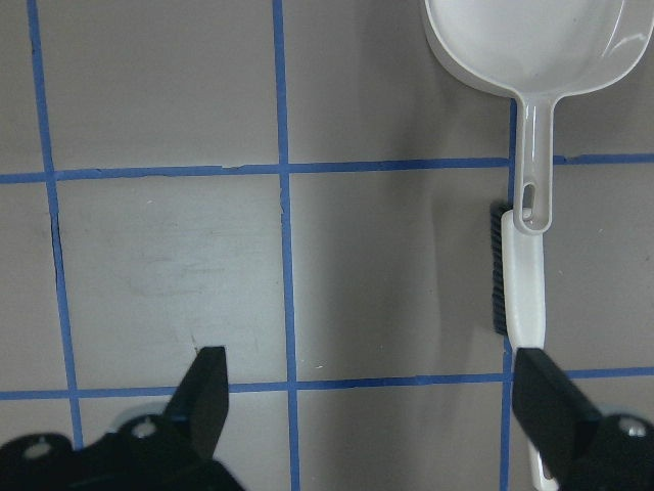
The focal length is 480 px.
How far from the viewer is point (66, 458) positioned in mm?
91

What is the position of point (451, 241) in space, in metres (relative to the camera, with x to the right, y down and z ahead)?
(0.123, -0.002, 0.510)

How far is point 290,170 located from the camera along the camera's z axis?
49.4 cm

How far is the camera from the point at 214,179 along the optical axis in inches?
19.39

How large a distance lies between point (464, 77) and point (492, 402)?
35.2cm

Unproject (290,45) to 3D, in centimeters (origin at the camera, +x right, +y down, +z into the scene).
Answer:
(-4.5, -19.8, 47.8)

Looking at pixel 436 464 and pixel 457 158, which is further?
pixel 436 464

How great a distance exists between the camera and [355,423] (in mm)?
535

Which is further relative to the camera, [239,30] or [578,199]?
[578,199]

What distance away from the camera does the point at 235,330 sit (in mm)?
517

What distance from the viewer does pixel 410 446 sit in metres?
0.541

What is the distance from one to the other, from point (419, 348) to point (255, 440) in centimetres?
21.0

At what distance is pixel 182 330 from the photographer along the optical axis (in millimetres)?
515

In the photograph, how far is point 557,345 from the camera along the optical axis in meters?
0.530

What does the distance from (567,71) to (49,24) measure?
0.519 meters

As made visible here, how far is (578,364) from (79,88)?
60.5cm

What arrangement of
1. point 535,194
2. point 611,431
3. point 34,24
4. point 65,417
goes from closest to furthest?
point 611,431, point 535,194, point 34,24, point 65,417

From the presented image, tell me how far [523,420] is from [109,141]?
475 millimetres

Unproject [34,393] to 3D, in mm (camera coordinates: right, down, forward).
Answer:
(-329, 163, 519)

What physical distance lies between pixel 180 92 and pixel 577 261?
1.488ft

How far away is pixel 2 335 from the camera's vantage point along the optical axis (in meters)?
0.509

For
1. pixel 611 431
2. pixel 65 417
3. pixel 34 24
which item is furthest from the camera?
pixel 65 417
